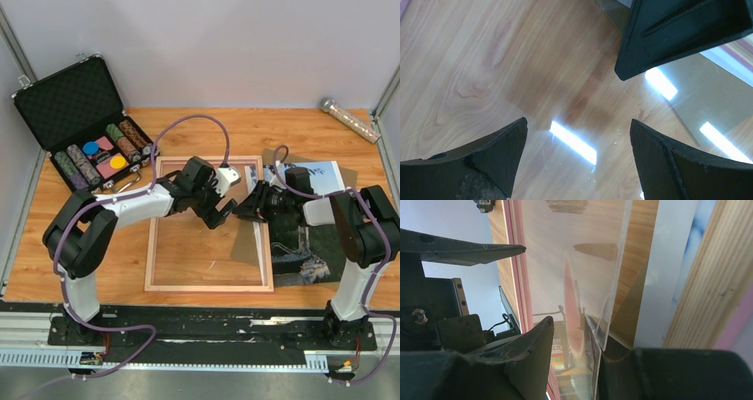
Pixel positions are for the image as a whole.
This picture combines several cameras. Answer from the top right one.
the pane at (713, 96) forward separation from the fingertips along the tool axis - 0.037 metres.
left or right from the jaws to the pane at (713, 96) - Right.
